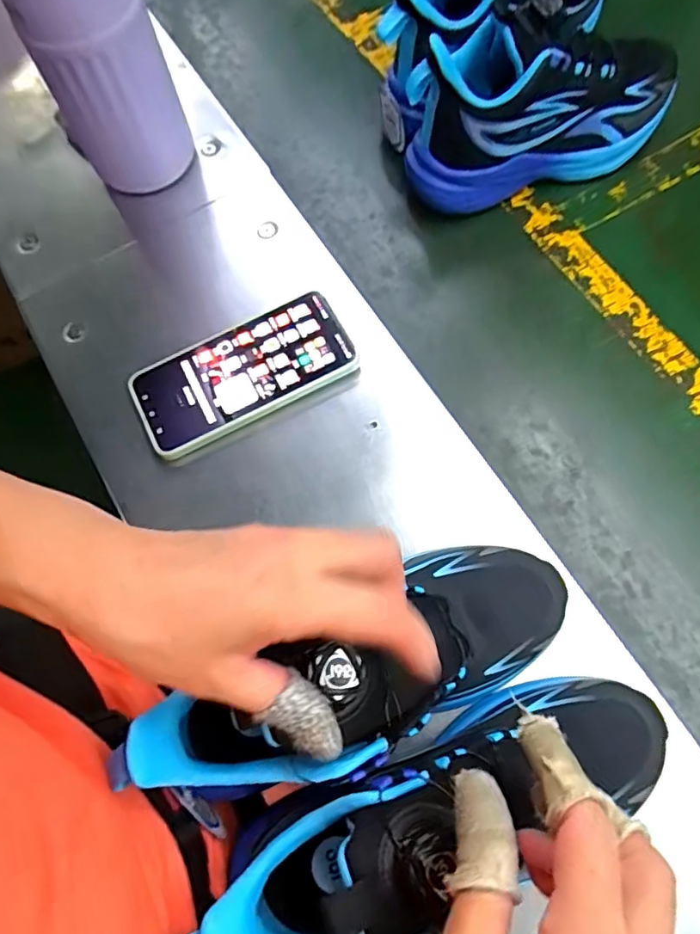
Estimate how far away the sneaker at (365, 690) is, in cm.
29.5
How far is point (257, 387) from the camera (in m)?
0.409
